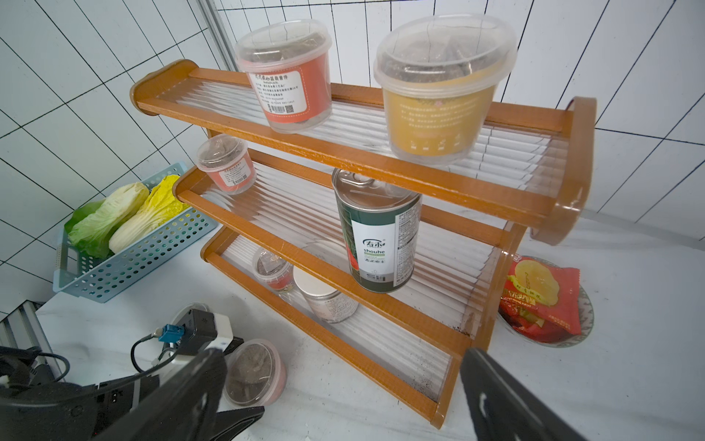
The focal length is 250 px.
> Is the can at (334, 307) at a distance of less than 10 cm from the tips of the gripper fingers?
no
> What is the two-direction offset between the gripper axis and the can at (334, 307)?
1.5 cm left and 17.2 cm down
